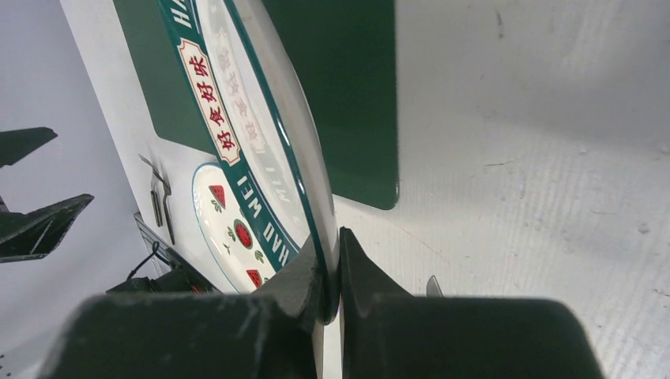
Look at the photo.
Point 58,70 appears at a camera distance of 0.71 m.
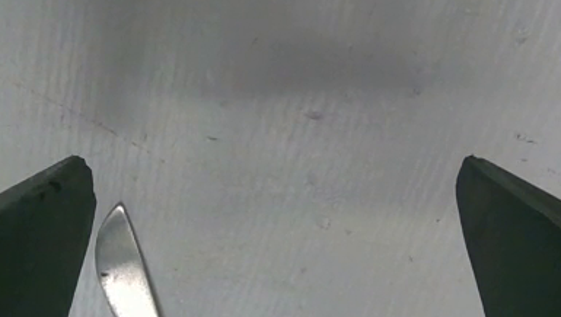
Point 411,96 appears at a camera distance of 0.17 m.
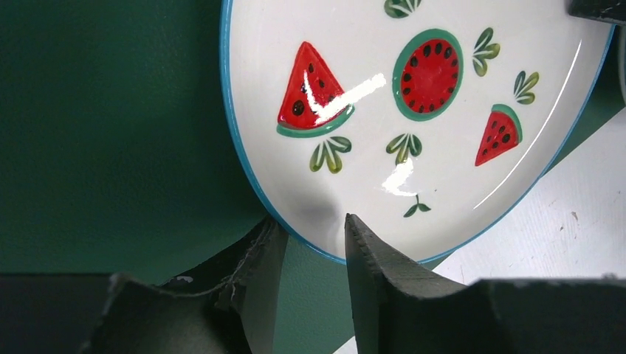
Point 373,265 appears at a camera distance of 0.09 m.
